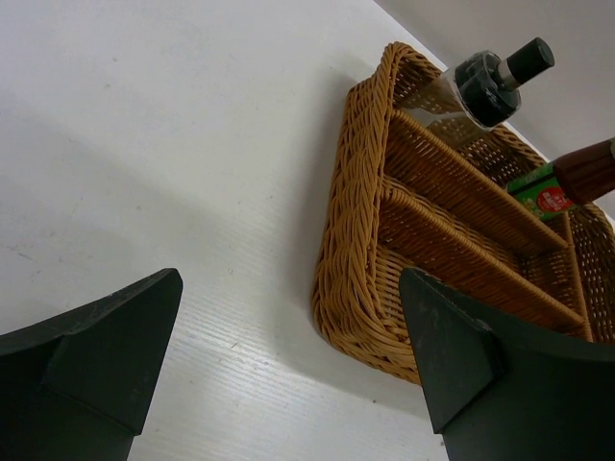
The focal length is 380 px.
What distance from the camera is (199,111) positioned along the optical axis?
0.896 feet

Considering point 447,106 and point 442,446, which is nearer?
point 442,446

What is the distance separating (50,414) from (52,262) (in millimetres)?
140

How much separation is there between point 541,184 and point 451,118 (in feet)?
0.448

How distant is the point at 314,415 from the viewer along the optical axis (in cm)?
23.4

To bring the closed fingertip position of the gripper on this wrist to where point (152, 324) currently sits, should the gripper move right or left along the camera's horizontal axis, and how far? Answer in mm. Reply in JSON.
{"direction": "left", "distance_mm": 44}

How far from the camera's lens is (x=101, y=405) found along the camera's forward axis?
9.3cm

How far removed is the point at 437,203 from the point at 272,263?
202 millimetres

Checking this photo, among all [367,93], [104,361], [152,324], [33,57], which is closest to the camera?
[104,361]

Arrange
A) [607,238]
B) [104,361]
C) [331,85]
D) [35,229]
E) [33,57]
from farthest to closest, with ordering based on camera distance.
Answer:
[607,238] > [331,85] > [33,57] > [35,229] > [104,361]

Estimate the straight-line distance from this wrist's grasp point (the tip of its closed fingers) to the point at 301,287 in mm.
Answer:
116

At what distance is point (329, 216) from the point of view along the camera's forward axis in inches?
11.50

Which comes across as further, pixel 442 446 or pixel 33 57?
pixel 33 57

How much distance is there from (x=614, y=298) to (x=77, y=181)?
1.823 ft

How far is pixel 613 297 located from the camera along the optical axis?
1.436ft

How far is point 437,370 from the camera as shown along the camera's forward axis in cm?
10.9

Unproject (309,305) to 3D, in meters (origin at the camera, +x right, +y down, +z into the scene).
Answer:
(0.007, 0.049, 0.262)

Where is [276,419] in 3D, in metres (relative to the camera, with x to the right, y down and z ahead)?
(-0.014, 0.108, 0.220)

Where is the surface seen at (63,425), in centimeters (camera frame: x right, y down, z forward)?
(-5.0, 4.1, 7.9)

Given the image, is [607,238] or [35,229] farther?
[607,238]

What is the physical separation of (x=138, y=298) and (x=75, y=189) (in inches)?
5.09

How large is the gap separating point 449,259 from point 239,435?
0.671 ft

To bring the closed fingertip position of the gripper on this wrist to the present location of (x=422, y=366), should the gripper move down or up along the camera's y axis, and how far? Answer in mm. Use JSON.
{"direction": "down", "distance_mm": 26}

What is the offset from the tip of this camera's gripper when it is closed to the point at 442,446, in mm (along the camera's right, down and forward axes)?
(45, 44, -43)

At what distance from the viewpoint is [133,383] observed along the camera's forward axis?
0.110 m

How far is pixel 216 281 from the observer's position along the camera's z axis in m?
0.232

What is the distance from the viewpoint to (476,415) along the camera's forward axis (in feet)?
0.279
